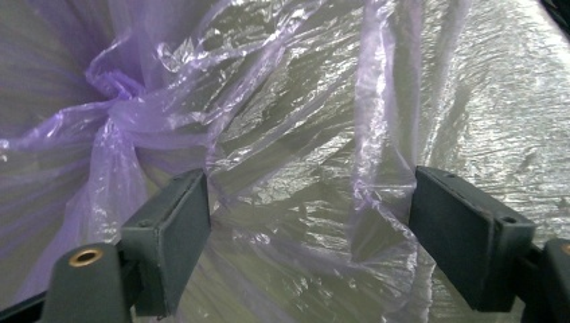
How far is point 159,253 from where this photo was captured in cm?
6.4

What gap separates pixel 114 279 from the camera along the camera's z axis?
5.3 cm

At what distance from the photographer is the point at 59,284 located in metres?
0.052

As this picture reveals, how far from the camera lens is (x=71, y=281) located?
0.053 m

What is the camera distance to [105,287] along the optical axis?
51mm

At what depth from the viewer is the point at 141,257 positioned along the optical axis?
0.064 metres

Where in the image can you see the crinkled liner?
(289, 135)

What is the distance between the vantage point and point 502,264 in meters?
0.065
